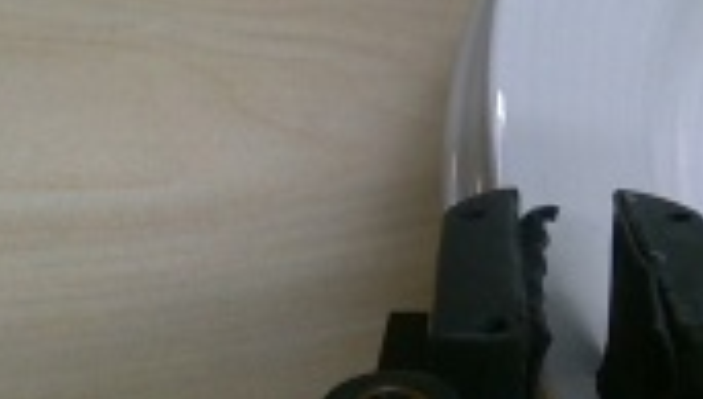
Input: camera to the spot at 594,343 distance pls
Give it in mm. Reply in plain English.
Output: From the lens, the spot at 594,343 is about 97 millimetres away.
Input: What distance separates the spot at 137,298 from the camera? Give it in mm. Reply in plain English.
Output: Relative to the camera, the spot at 137,298 sits at a depth of 154 millimetres.
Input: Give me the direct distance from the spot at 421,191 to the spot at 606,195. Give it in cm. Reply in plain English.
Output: distance from the spot at 421,191 to the spot at 606,195 is roughly 6.5 centimetres
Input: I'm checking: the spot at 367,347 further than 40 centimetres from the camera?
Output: no
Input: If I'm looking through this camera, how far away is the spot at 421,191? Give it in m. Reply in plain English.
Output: The range from the camera to the spot at 421,191 is 0.174 metres.
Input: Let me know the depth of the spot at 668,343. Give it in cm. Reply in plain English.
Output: In camera coordinates, the spot at 668,343 has a depth of 7.5 centimetres.
